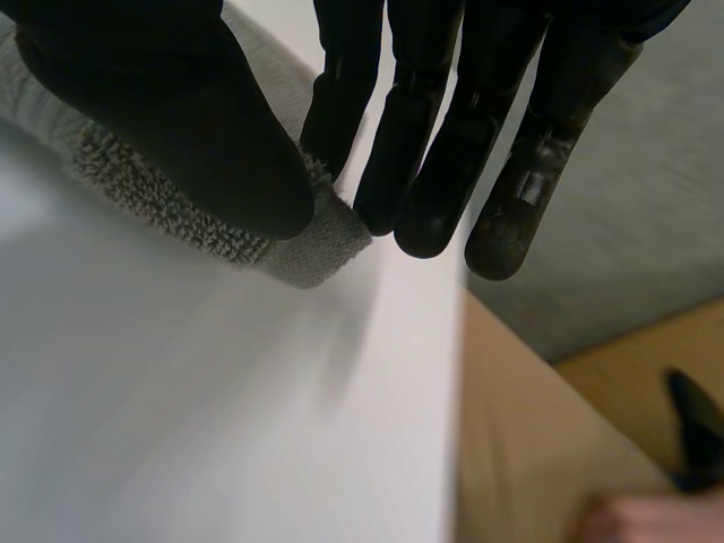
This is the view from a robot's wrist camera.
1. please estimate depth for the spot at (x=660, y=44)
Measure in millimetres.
556
